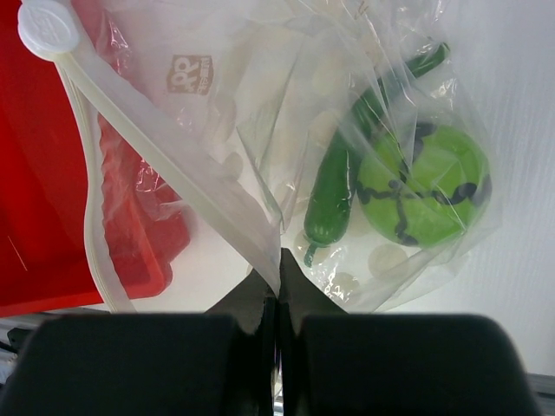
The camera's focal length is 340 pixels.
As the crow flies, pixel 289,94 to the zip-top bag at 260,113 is 30 mm.
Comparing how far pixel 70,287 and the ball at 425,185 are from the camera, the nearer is the ball at 425,185.
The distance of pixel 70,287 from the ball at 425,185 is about 342 mm.
